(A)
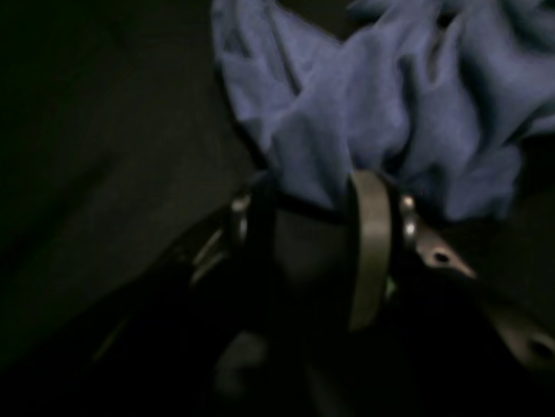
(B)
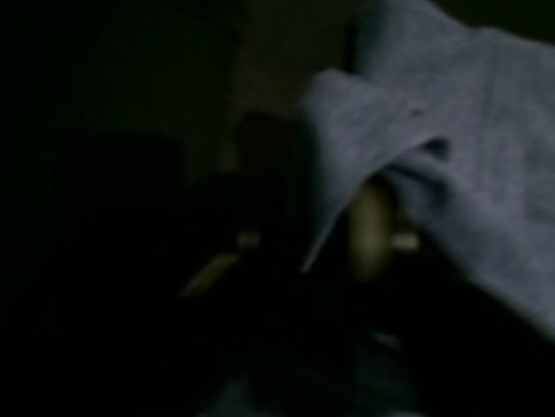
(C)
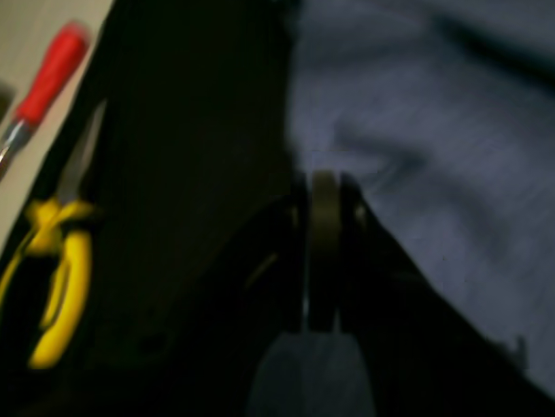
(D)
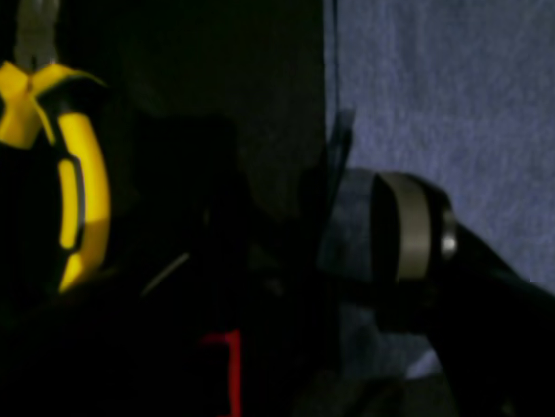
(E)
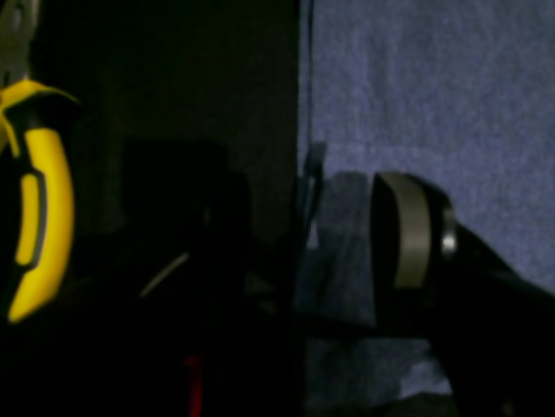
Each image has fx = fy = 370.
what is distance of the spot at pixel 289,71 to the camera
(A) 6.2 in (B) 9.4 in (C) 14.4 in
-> A
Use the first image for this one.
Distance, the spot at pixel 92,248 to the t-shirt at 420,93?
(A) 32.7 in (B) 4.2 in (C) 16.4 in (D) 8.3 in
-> D
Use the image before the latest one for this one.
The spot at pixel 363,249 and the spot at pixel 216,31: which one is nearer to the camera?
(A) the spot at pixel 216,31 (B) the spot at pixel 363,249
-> B
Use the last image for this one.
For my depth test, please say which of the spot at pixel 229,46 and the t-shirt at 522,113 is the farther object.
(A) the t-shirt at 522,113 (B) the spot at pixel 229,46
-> B
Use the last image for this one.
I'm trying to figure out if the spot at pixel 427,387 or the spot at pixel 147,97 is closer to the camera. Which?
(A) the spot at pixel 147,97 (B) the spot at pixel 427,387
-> B
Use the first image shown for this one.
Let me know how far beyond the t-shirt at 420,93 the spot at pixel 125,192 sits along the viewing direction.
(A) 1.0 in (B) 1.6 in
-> B
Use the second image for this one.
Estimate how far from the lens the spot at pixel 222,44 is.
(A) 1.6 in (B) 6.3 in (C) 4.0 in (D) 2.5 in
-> B
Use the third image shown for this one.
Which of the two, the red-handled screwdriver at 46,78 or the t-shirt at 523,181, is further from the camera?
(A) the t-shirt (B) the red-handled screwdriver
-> B
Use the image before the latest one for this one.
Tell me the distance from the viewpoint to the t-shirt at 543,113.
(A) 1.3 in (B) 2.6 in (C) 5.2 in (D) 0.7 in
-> C
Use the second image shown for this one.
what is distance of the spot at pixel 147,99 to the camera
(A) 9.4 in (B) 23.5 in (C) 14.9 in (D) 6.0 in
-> D
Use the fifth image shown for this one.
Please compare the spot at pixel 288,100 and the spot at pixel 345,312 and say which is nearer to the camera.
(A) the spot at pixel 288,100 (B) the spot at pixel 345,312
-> B
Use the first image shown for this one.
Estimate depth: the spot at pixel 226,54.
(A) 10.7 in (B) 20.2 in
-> A
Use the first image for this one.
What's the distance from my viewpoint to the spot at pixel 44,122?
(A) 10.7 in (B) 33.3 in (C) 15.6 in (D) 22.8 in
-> A
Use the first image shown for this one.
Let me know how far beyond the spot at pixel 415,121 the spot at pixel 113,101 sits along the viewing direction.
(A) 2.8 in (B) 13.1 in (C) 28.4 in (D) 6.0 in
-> A
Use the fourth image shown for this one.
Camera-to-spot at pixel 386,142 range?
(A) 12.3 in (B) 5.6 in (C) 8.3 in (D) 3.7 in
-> B
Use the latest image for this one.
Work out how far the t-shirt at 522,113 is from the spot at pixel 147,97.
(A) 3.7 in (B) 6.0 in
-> B
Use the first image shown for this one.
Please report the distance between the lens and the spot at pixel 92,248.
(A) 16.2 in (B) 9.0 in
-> B
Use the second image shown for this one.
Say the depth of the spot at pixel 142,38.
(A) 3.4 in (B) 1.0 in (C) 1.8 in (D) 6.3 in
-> D
